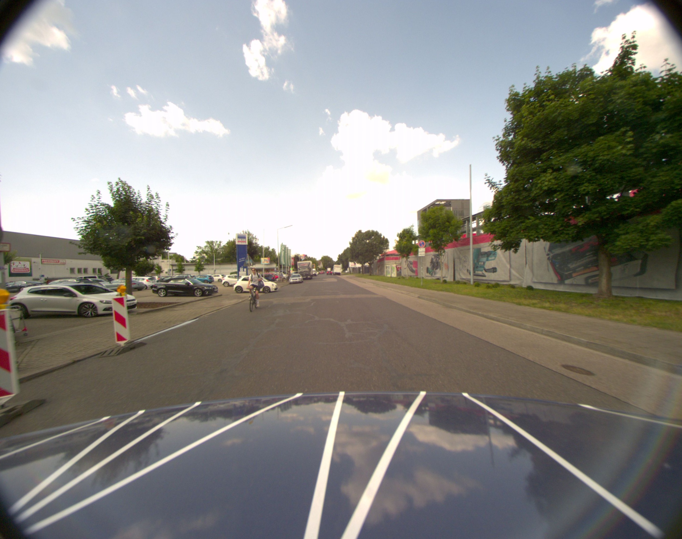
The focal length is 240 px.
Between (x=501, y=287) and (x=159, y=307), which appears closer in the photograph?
(x=159, y=307)

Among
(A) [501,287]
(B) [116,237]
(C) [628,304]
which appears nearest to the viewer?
(C) [628,304]

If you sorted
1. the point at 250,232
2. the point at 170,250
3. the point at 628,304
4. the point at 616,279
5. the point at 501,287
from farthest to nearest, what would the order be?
the point at 250,232
the point at 501,287
the point at 170,250
the point at 616,279
the point at 628,304

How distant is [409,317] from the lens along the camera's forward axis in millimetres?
8940

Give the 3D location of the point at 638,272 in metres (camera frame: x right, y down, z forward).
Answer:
(11.84, 0.00, 9.59)

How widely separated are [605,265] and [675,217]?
10.6ft

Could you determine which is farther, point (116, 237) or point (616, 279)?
point (116, 237)

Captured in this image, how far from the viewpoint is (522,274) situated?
15.5 metres

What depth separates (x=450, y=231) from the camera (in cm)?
1991

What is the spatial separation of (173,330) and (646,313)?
1546cm

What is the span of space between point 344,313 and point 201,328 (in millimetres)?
4994

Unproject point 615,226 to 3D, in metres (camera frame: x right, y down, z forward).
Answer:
(9.96, -1.66, 8.74)

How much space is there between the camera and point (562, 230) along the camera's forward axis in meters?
8.46

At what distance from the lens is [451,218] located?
20053 millimetres

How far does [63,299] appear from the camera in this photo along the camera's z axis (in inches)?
372

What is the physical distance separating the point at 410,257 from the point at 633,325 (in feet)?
81.5

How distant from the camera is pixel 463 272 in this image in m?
21.9

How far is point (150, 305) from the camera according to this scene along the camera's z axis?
13.7 m

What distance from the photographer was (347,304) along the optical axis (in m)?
12.3

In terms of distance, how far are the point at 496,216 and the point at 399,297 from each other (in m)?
7.85

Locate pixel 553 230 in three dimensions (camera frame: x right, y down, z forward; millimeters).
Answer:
(7673, -1515, 8681)

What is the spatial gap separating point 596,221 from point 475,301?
562 centimetres

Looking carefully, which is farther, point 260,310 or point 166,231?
point 166,231
